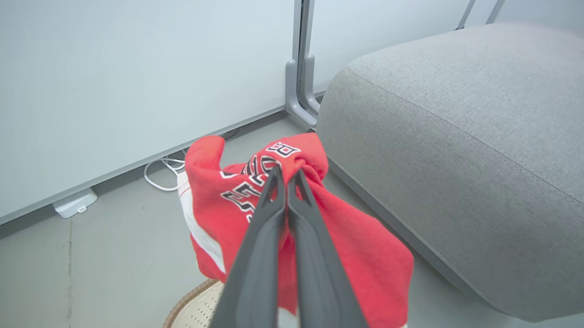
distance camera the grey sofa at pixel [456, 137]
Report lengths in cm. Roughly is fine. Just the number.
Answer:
32
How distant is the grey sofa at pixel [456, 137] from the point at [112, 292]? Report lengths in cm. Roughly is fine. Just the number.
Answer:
71
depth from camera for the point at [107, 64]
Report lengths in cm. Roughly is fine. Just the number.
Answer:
44
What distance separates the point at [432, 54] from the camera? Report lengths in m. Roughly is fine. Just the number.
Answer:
0.45
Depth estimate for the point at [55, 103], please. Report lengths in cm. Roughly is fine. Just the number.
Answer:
42
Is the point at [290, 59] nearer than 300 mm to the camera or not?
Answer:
nope
